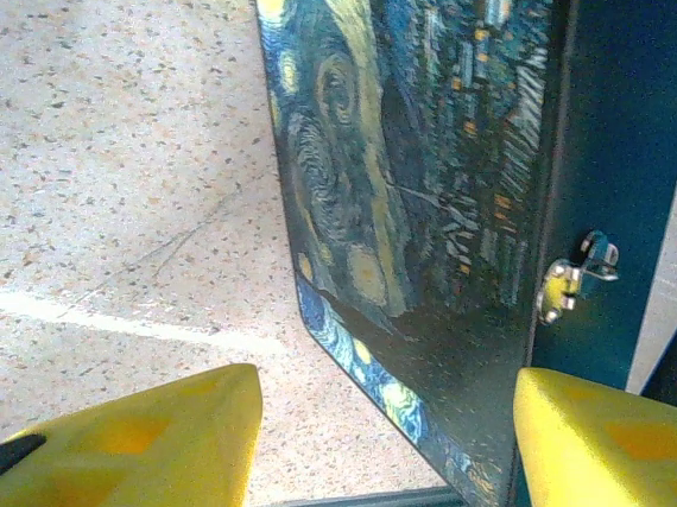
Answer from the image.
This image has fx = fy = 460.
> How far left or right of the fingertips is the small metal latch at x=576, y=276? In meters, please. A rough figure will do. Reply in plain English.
The left/right displacement of the small metal latch at x=576, y=276 relative to the tool tip is 0.06 meters to the right.
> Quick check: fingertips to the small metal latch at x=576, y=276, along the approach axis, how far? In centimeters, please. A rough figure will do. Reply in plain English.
Along where the gripper points, the separation between its tips and the small metal latch at x=576, y=276 is 5 centimeters.
